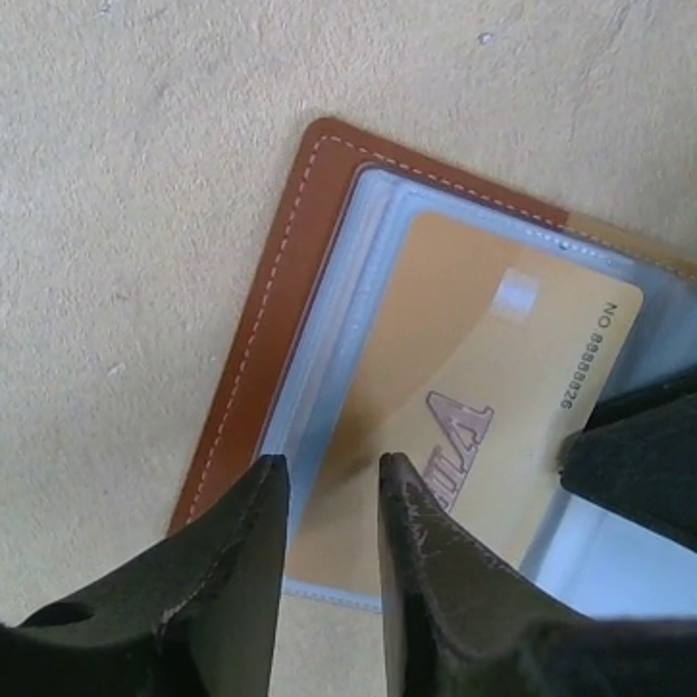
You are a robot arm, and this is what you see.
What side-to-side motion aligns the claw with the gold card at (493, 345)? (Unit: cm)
3.4 centimetres to the right.

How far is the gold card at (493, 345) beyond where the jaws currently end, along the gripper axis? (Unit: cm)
Around 2.4 centimetres.

